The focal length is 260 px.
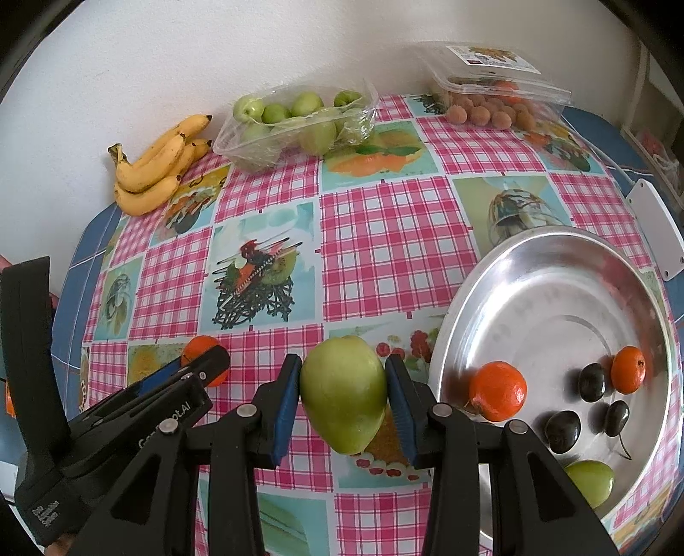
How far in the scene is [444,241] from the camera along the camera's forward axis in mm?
189

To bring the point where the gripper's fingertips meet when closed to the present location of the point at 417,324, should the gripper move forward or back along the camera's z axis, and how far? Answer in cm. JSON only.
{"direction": "forward", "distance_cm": 4.1}

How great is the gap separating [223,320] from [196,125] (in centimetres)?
29.9

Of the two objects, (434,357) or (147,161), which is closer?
(434,357)

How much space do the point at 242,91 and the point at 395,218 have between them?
0.31m

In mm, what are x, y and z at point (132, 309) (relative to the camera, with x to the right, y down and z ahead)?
(-256, 19, 247)

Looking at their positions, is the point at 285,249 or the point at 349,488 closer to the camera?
the point at 349,488

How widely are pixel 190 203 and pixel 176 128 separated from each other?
0.14m

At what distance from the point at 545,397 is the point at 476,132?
27.9cm

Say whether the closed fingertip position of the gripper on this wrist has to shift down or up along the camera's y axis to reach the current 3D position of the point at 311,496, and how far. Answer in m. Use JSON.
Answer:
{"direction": "down", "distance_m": 0.102}

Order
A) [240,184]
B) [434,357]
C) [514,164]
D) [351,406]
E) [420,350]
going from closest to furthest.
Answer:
[351,406], [434,357], [420,350], [514,164], [240,184]

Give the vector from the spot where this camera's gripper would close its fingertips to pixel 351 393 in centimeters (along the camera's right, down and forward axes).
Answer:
(0.3, 0.1, -3.5)

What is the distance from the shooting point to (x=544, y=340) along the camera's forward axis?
14.2cm

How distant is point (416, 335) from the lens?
0.551 ft

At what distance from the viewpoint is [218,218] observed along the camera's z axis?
256 mm

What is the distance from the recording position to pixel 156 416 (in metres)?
0.08

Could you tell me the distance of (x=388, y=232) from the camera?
202mm

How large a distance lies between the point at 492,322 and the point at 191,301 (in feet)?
0.84

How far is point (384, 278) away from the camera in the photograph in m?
0.19

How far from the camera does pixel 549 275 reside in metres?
0.15

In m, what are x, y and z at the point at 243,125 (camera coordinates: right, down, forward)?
(-0.114, -0.197, 0.246)

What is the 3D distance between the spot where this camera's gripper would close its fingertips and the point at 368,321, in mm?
55

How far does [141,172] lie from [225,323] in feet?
0.96

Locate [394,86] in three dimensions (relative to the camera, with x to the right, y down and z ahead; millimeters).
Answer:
(77, -295, 280)

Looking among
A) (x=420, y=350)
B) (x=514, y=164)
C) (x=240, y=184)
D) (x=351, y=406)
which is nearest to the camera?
(x=351, y=406)

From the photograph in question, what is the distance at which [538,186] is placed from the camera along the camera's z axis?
0.608 ft

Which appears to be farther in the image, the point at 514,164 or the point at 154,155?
the point at 154,155
